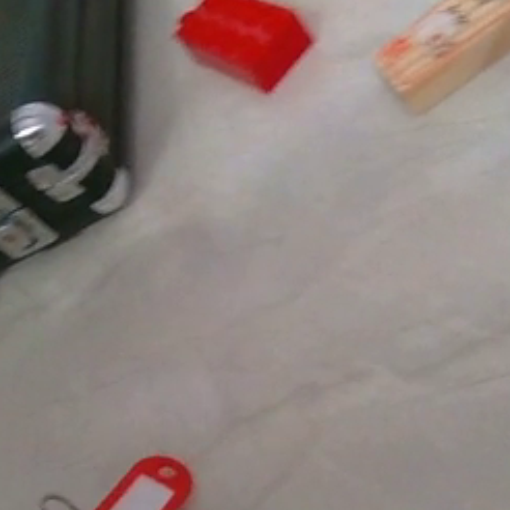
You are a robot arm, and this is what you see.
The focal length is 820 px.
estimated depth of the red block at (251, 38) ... 34.9 cm
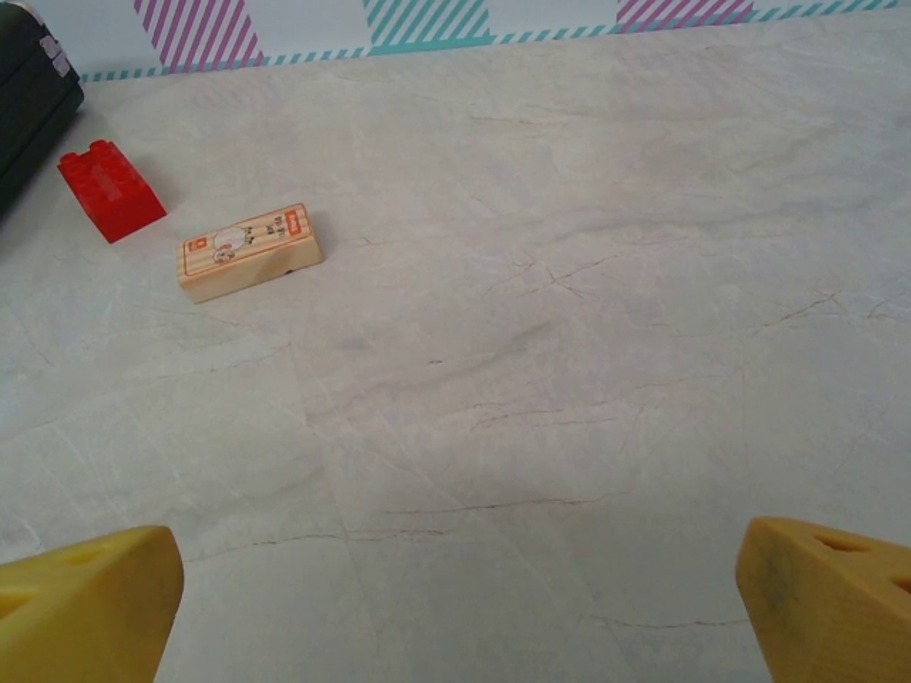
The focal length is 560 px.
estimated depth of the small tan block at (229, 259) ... 23.7 cm
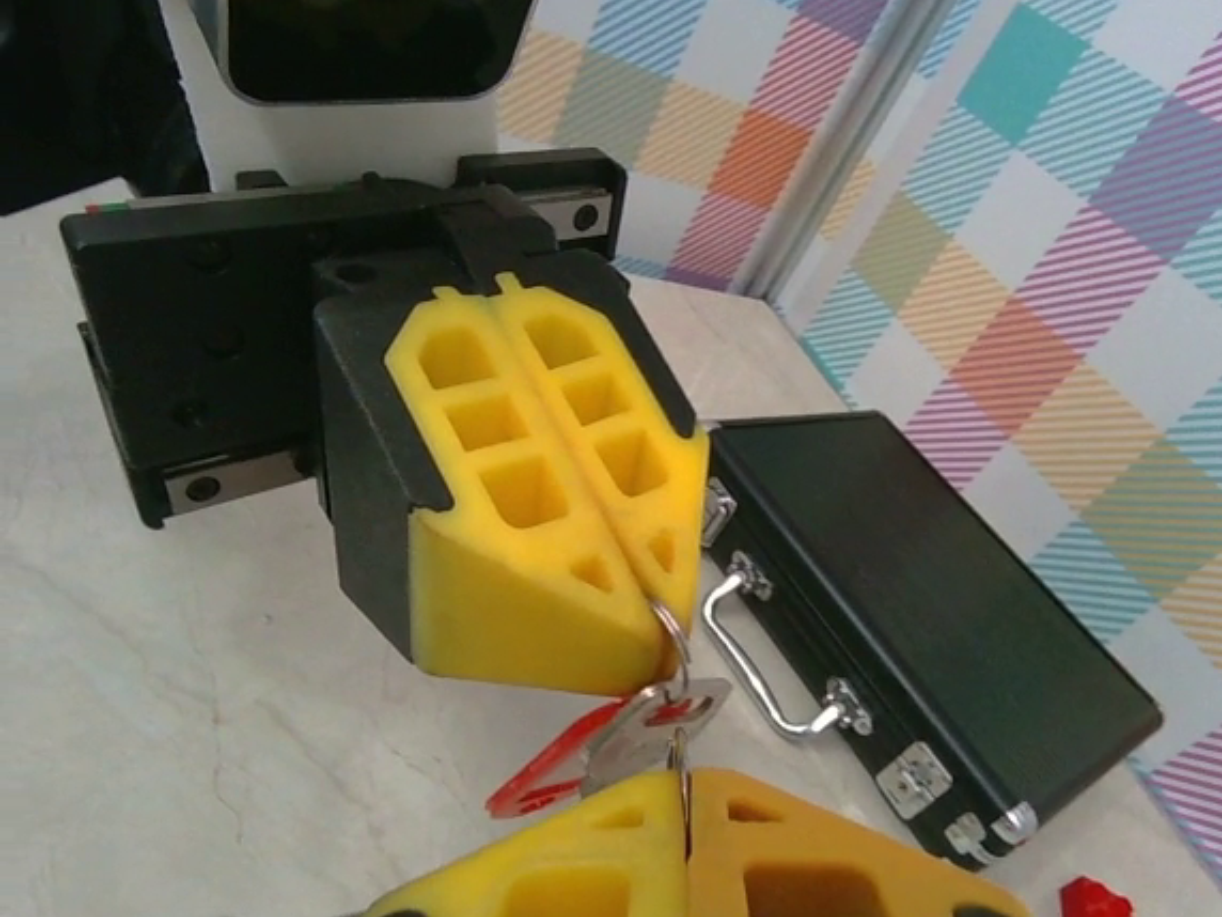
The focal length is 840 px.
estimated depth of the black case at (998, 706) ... 45.5 cm
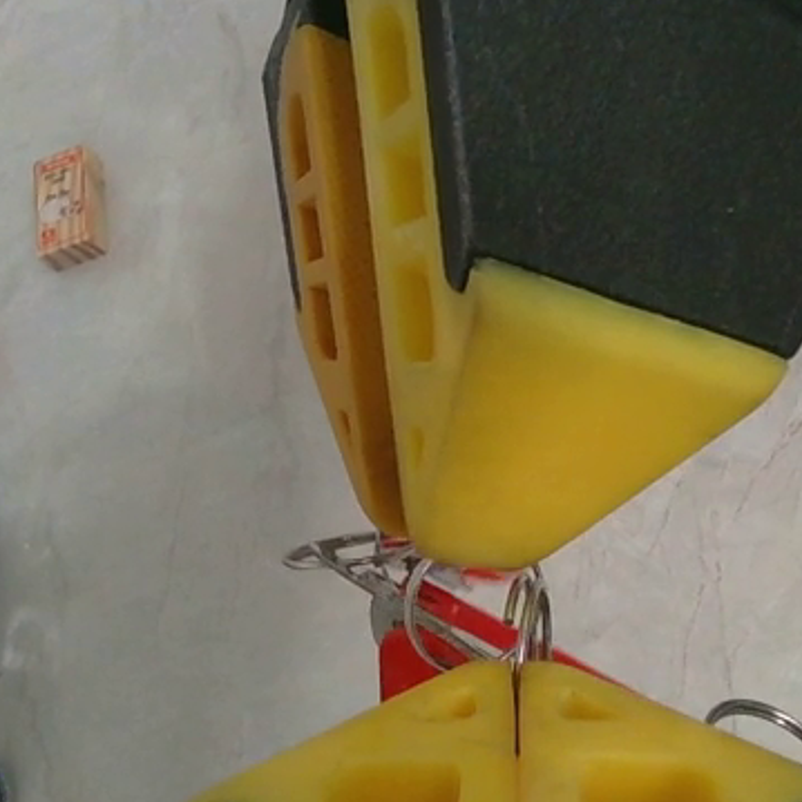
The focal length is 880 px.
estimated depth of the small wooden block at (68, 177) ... 43.3 cm
